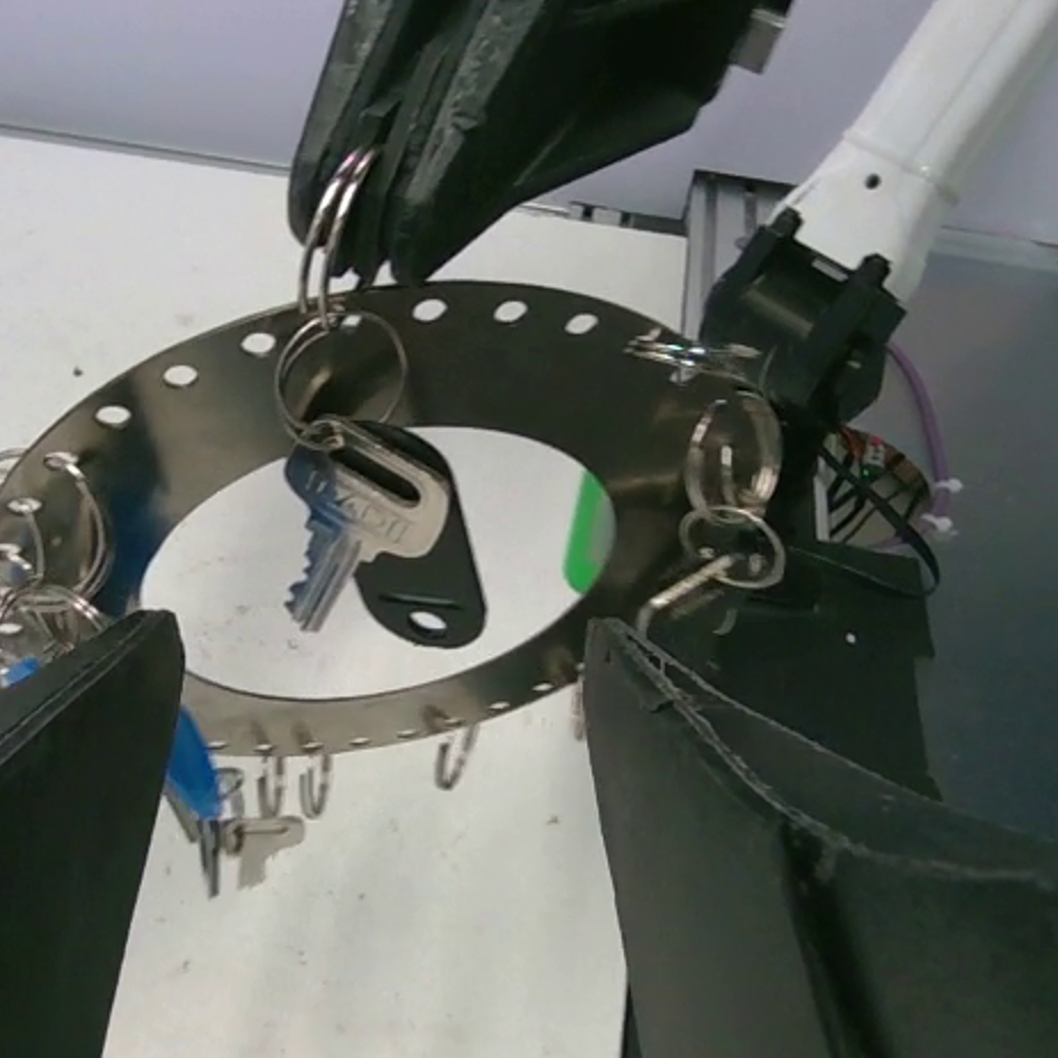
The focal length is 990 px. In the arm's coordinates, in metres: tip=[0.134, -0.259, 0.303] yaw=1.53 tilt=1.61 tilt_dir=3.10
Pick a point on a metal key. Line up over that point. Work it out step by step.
Metal key: at (373, 497)
Going straight down, the gripper lands at: (377, 715)
Gap right in the image: about -0.002 m
Gap up in the image: about 0.021 m
Image right, in the arm's axes = (cos(yaw), sin(yaw)) = (cos(1.53), sin(1.53)) = (0.041, 0.999)
Image up, in the arm's axes = (-sin(yaw), cos(yaw)) = (-0.999, 0.041)
Move = gap right * image right + gap up * image up = -0.002 * (0.041, 0.999) + 0.021 * (-0.999, 0.041) = (-0.021, -0.001) m
Goal = tip + move = (0.134, -0.259) + (-0.021, -0.001) = (0.113, -0.260) m
Length of the move = sqrt((-0.021)^2 + (-0.001)^2) = 0.021 m
Lined up before the move (within 0.02 m)? 0.021 >= 0.02, so no
